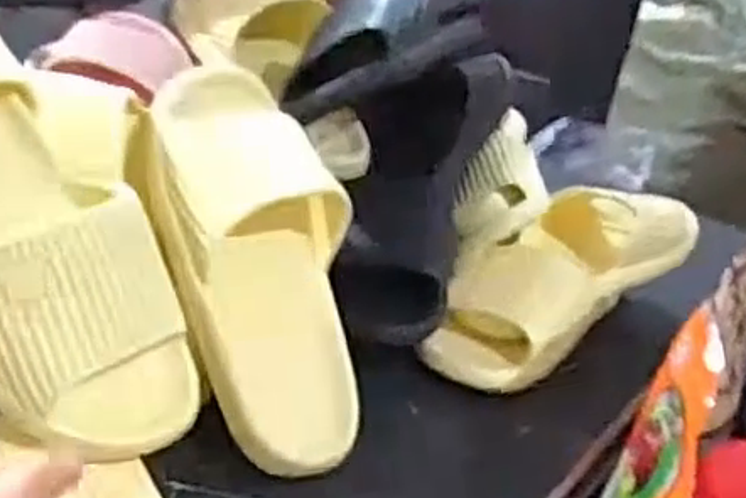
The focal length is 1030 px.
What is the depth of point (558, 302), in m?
0.733
